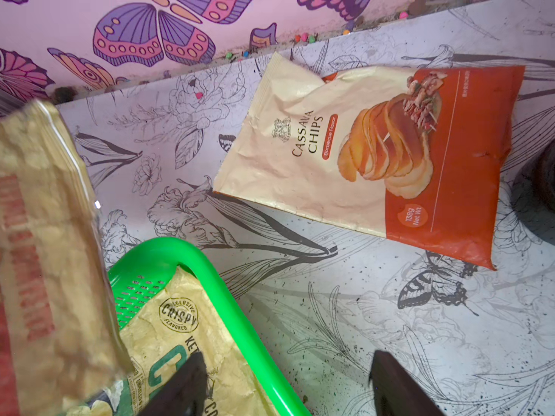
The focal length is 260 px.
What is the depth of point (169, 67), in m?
0.446
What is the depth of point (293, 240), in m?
0.298
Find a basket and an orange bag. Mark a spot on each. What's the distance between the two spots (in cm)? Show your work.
Basket: at (141, 273), depth ≈ 24.8 cm
Orange bag: at (376, 152), depth ≈ 27.5 cm
Offset across the image ≈ 26.4 cm
Depth offset = 27.5 − 24.8 = 2.7 cm
Distance = √(offset across the image² + depth offset²) = √(26.4² + 2.7²) = 26.5 cm
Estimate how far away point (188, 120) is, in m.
0.395
